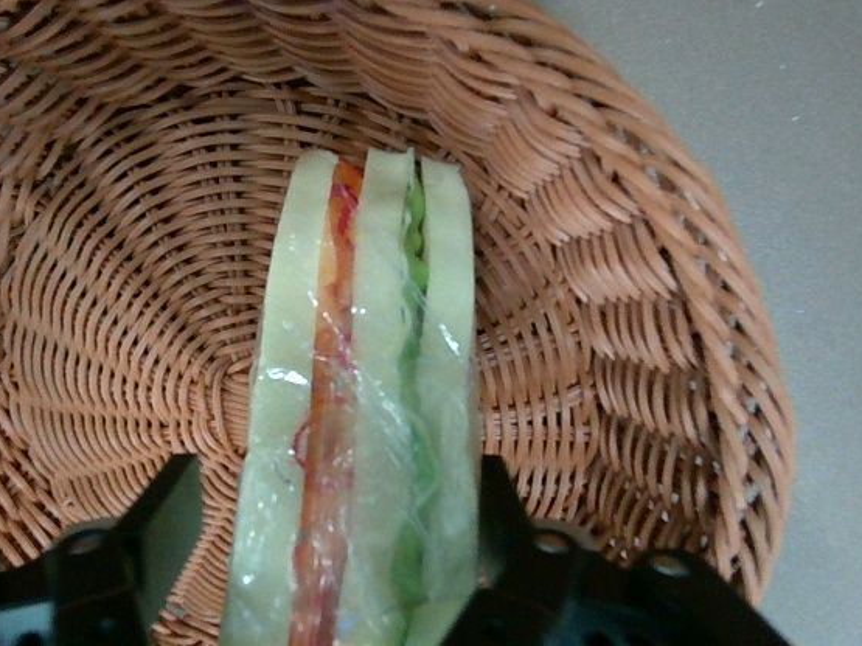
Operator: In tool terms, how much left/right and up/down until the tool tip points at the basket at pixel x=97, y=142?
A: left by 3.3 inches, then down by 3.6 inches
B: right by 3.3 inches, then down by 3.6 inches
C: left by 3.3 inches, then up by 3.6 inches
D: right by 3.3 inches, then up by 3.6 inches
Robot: C
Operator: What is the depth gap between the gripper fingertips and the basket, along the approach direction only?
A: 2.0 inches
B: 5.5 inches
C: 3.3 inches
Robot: A
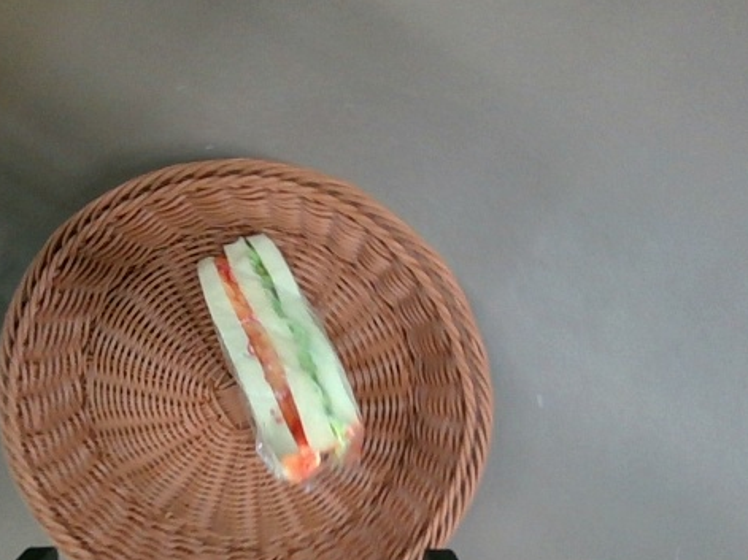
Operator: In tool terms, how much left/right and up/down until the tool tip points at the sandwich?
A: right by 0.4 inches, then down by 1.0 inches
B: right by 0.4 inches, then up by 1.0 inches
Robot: B
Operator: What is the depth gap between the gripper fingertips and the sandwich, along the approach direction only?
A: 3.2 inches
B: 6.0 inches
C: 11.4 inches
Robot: B
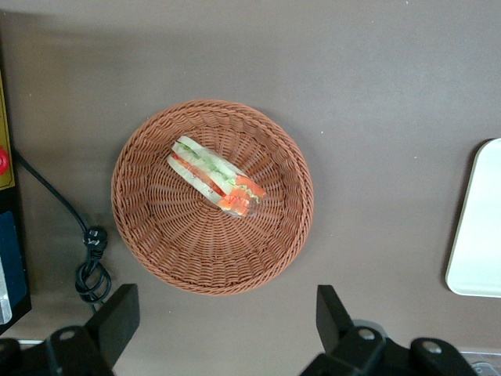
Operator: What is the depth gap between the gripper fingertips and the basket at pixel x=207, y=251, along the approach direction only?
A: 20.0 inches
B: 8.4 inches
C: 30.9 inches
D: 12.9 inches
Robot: D
